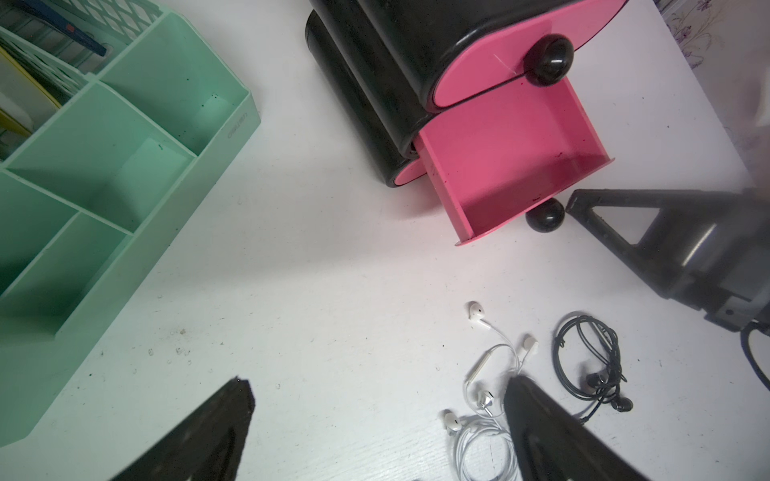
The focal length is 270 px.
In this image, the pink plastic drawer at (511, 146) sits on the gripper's right.
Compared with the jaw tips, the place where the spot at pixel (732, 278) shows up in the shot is higher.
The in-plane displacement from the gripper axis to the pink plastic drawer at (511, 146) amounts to 12.9 centimeters to the right and 4.4 centimeters up.
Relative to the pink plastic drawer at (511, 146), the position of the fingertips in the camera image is lower.
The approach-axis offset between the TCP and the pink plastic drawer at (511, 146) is 21.1 centimeters.
